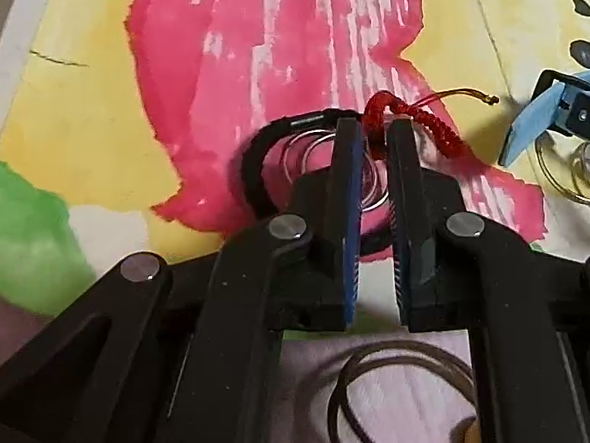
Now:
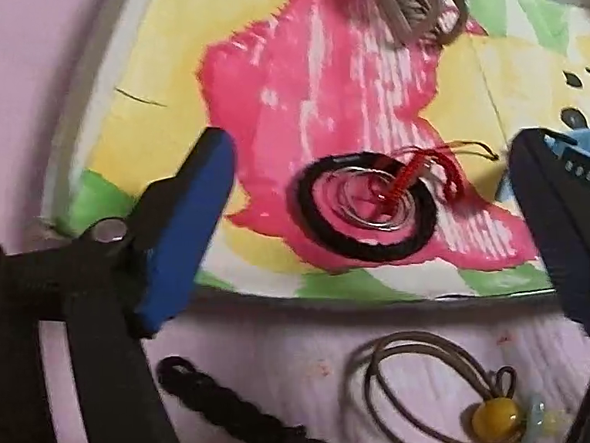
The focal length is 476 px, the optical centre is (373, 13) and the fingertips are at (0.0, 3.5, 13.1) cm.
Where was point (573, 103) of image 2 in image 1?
[583, 35]
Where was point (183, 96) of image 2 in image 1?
[108, 52]
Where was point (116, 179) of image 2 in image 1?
[24, 168]
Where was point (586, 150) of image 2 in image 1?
out of view
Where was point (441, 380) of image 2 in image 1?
[427, 395]
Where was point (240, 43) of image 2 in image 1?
out of view
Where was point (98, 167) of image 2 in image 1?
[4, 154]
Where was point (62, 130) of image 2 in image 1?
out of view
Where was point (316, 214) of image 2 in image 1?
[264, 197]
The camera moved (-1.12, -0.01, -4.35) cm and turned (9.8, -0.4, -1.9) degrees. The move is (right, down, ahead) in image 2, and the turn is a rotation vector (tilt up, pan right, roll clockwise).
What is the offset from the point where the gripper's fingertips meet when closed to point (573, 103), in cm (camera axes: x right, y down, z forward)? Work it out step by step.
Match in image 1: (583, 35)
Lens distortion: too large to triangulate
Depth ≈ 27.6 cm
Right of the camera ≈ 12.6 cm
Down from the camera ≈ 5.7 cm
From the fingertips = (right, down, depth) - fingertips = (12.6, 5.7, 27.6) - (0.0, 3.5, 13.1) = (12.6, 2.2, 14.5) cm
Would closing now pinch that exact spot? no
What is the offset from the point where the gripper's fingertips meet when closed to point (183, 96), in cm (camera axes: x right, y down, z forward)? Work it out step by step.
Match in image 1: (108, 52)
Lens distortion: too large to triangulate
Depth ≈ 18.1 cm
Right of the camera ≈ -7.7 cm
Down from the camera ≈ 3.4 cm
From the fingertips = (right, down, depth) - fingertips = (-7.7, 3.4, 18.1) - (0.0, 3.5, 13.1) = (-7.7, -0.1, 5.0) cm
Would closing now pinch that exact spot? no
